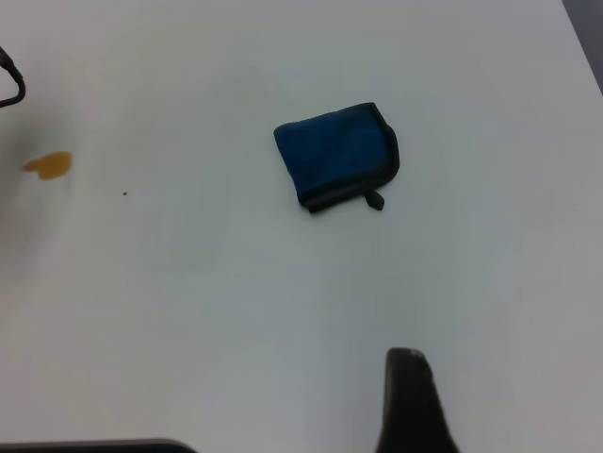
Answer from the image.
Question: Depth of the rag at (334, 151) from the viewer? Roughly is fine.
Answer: 57 centimeters

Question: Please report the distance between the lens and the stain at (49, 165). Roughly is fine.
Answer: 61 centimeters

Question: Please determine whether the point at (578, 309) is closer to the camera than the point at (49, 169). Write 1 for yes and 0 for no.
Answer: 1

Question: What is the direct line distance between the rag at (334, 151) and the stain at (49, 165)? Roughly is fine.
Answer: 30 centimeters

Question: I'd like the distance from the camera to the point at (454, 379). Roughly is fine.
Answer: 47 centimeters

